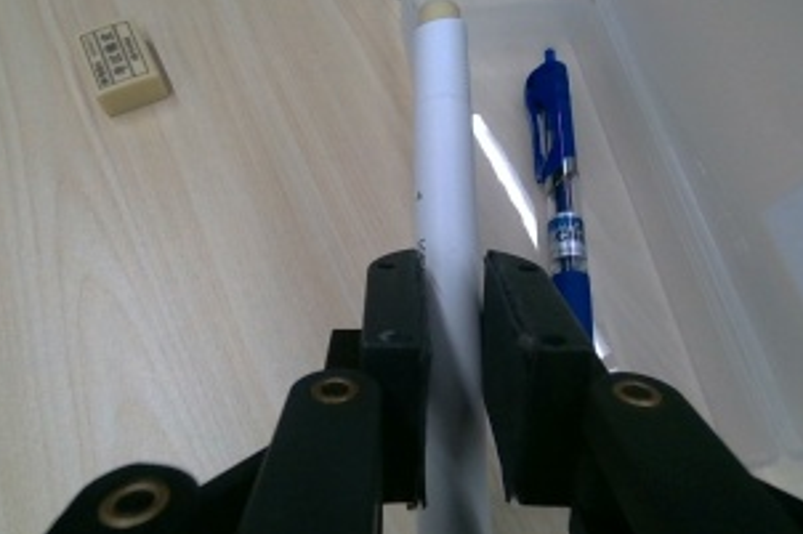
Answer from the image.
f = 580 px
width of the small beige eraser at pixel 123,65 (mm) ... 23
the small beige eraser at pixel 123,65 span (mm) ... 34
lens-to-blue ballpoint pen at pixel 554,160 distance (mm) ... 197
